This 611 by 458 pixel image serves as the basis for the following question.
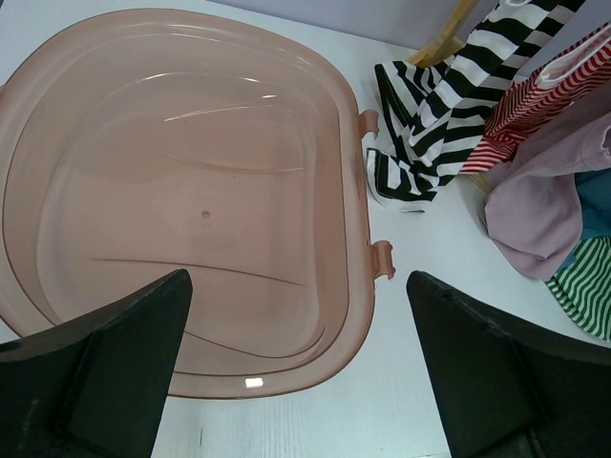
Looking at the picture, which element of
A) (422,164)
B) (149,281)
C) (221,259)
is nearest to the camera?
(149,281)

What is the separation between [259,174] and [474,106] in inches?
14.77

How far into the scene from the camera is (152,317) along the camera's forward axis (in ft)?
0.364

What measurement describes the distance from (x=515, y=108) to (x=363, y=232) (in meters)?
0.313

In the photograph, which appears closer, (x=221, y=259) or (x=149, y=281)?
(x=149, y=281)

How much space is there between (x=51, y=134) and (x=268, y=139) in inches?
10.20

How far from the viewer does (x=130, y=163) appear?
447 mm

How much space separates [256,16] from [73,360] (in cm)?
71.1

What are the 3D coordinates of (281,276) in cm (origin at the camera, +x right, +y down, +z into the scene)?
(-3.0, 5.2, 44.2)

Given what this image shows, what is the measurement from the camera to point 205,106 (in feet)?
1.641

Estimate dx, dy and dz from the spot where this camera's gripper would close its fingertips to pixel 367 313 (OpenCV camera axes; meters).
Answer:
(0.056, 0.054, 0.188)

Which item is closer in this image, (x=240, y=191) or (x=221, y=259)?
(x=221, y=259)

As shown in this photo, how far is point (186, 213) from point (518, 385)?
0.418m

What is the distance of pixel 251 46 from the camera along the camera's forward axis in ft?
1.545

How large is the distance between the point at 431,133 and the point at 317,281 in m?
0.295

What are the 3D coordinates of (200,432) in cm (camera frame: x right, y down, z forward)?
(-10.1, 18.8, 34.7)

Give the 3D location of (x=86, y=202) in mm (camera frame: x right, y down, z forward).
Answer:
(-245, -33, 411)

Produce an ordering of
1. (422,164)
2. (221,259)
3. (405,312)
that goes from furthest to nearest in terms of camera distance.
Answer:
(422,164) > (405,312) > (221,259)

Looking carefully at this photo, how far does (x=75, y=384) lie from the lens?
0.074 metres

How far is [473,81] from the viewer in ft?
1.439

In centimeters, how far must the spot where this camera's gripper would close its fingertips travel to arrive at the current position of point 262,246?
30.9

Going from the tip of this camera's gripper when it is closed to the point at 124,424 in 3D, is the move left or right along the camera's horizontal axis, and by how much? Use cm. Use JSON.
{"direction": "left", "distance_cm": 4.5}

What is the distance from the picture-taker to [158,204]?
1.438 feet

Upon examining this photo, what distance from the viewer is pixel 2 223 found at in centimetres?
29.0

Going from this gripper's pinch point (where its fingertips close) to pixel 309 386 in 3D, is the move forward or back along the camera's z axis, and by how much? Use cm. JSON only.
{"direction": "forward", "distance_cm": 14.4}

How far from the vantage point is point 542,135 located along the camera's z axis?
54.0 cm

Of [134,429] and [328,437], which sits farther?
[328,437]
